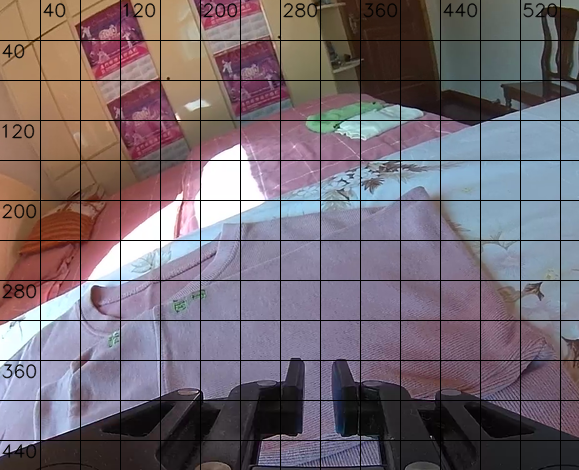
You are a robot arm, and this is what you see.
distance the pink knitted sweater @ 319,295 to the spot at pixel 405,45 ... 3.1m
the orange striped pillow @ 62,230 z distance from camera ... 1.4m
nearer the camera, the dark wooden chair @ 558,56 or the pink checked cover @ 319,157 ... the pink checked cover
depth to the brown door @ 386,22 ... 2.5m
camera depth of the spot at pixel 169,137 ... 2.2m
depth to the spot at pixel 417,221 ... 0.3m
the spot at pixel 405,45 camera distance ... 2.7m
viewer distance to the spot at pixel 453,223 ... 0.3m
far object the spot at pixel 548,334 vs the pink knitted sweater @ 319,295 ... the pink knitted sweater @ 319,295
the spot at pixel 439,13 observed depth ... 2.5m
